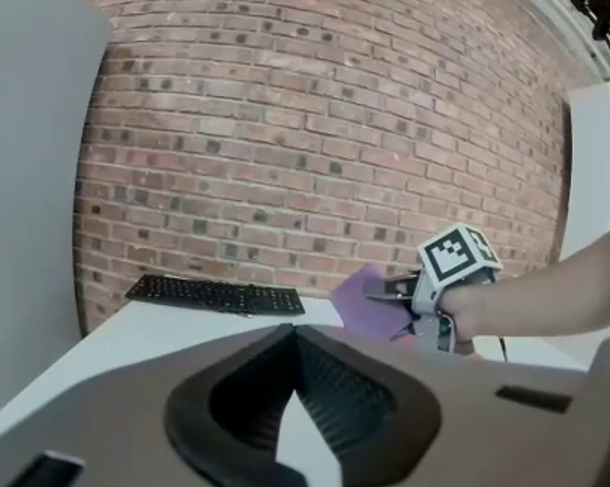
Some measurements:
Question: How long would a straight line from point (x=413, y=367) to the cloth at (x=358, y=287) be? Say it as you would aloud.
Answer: thirty-two centimetres

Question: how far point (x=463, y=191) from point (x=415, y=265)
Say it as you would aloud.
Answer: thirty-three centimetres

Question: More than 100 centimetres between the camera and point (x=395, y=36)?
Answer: no

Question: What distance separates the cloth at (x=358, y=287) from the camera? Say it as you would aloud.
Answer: thirty-nine centimetres

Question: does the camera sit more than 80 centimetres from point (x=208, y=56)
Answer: no

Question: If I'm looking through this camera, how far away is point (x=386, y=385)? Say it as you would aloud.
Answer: six centimetres

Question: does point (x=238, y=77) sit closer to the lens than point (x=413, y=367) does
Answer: no

